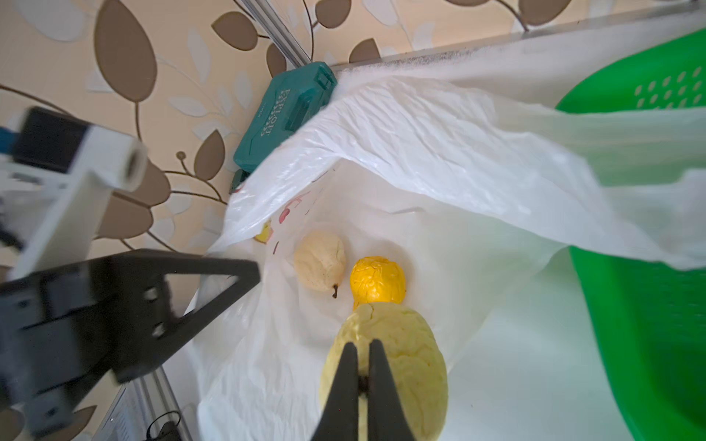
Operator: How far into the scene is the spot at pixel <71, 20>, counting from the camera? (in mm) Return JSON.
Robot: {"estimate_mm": 384}
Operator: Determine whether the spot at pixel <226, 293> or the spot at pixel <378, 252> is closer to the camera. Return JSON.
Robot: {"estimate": "spot at pixel <226, 293>"}
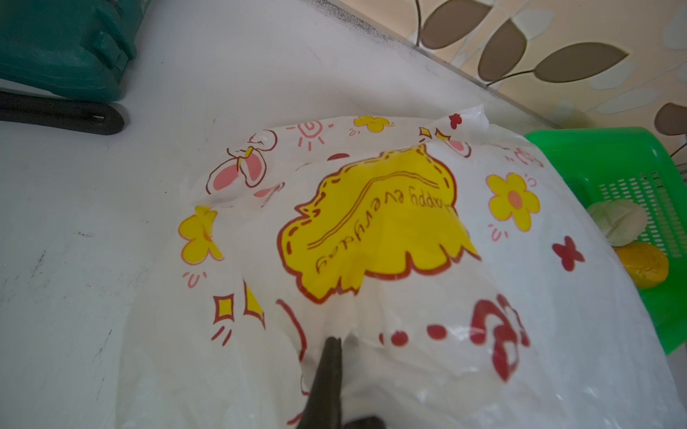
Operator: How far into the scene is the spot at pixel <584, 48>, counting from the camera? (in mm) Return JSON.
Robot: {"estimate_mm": 375}
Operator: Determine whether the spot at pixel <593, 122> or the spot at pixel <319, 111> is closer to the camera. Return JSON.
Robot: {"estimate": "spot at pixel <319, 111>"}
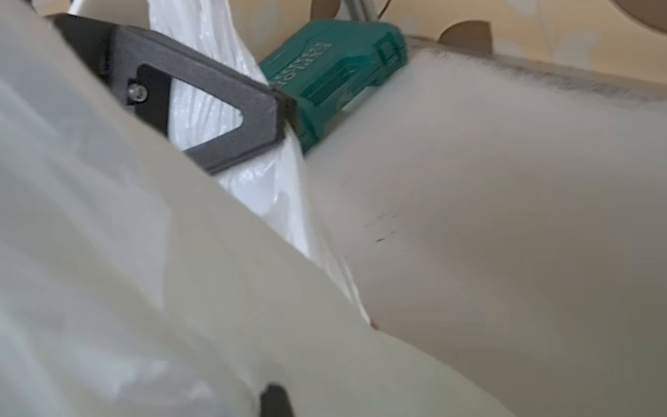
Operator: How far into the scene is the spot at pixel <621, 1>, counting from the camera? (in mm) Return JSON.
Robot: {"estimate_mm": 509}
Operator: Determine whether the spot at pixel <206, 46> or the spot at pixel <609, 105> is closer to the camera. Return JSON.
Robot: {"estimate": "spot at pixel <206, 46>"}
